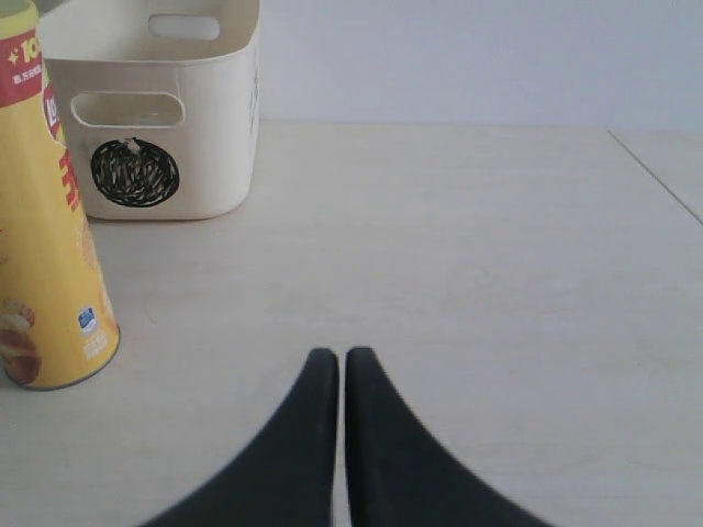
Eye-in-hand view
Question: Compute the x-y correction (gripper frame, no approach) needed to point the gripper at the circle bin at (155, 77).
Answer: You'd move 135 mm to the left and 45 mm up.

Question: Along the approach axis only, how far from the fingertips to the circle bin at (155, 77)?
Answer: 305 mm from the fingertips.

